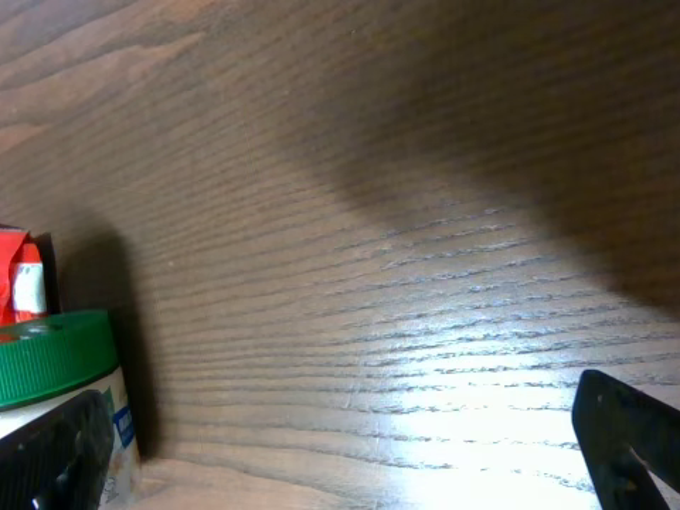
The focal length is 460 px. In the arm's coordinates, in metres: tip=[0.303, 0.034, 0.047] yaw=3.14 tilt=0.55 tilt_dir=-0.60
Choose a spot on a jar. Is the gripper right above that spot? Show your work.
Jar: at (12, 370)
Going straight down, the gripper lands at: (416, 339)
Error right in the image: about -0.136 m
Error up in the image: about -0.018 m
Image right, in the arm's axes = (cos(yaw), sin(yaw)) = (cos(3.14), sin(3.14)) = (-1.000, 0.002)
Image up, in the arm's axes = (-sin(yaw), cos(yaw)) = (-0.002, -1.000)
Move = error right * image right + error up * image up = -0.136 * (-1.000, 0.002) + (-0.018) * (-0.002, -1.000) = (0.136, 0.018) m
Target = tip + move = (0.303, 0.034) + (0.136, 0.018) = (0.439, 0.052) m
Distance to move = sqrt(0.136^2 + 0.018^2) = 0.137 m
Lined up (within 0.02 m)? 0.137 >= 0.02, so no
